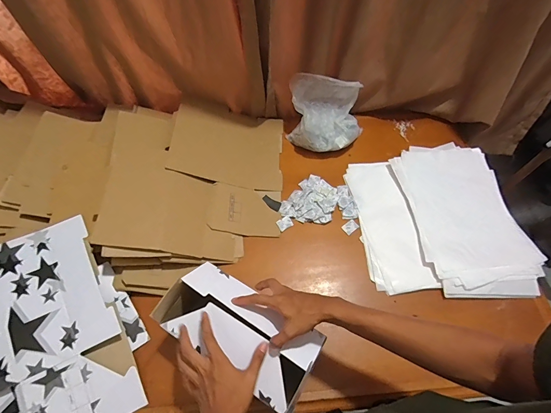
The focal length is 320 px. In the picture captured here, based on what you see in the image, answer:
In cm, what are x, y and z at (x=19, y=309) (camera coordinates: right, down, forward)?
(-51.1, 20.5, 63.0)

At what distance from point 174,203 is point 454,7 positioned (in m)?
0.796

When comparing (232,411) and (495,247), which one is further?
(495,247)

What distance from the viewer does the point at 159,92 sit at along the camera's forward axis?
2.920 feet

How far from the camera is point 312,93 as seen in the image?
2.912 ft

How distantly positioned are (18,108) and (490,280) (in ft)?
4.196

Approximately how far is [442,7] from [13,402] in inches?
47.87

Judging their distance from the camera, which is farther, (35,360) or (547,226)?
(547,226)

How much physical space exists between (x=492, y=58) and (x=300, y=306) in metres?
0.744

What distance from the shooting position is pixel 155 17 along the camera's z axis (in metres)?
0.675

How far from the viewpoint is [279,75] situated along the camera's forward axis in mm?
885

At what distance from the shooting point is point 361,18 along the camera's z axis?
2.461 ft

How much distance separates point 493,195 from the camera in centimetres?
84.2

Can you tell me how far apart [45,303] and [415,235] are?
2.751 feet

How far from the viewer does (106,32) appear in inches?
27.49

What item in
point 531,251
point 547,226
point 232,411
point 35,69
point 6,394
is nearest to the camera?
point 232,411

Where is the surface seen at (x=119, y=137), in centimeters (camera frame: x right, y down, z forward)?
(-38.7, -17.0, 78.1)

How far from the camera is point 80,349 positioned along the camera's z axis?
62.4cm

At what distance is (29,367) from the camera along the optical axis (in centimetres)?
59.6

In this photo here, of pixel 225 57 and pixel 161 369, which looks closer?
pixel 161 369

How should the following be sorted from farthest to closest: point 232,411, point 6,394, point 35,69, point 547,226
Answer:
point 547,226 → point 35,69 → point 6,394 → point 232,411

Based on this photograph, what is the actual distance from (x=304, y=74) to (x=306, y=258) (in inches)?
19.20

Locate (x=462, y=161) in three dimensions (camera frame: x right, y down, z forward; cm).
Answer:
(53.0, -12.7, 89.7)
